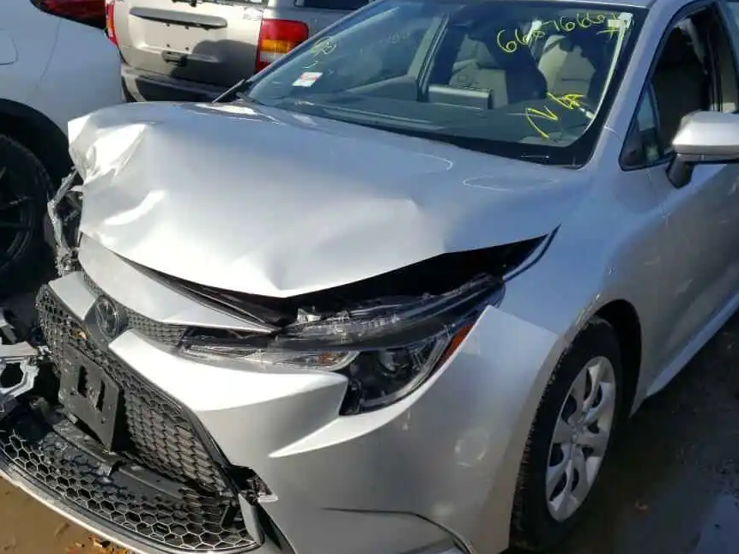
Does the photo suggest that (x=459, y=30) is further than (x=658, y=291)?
Yes

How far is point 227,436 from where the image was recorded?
7.35 feet

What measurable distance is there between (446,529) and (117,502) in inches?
34.1

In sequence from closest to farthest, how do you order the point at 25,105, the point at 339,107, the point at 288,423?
1. the point at 288,423
2. the point at 339,107
3. the point at 25,105

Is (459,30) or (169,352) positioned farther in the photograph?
(459,30)

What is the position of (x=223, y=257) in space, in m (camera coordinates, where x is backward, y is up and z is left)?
(-2.33, 0.05, 0.36)

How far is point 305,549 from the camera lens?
7.60ft

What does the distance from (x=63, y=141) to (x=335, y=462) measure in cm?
293

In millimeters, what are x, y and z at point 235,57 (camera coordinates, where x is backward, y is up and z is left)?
(-6620, 1550, 946)

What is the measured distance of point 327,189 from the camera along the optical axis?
2.54m

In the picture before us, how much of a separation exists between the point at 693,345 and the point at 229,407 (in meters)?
2.18

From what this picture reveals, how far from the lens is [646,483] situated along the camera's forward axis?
3358 millimetres

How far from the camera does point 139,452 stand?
2.57m

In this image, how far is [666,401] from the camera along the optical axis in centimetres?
394

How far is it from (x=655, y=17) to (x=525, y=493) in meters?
1.86

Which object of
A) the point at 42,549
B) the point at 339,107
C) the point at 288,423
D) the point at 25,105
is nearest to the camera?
the point at 288,423

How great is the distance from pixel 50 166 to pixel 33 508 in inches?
82.1

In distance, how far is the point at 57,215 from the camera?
122 inches

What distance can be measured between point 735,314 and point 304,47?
250 cm

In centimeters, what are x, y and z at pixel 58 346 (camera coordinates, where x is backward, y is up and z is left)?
(-272, -20, 89)

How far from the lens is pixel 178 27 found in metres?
6.91

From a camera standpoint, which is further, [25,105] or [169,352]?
[25,105]

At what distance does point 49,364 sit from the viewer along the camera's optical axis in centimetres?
298
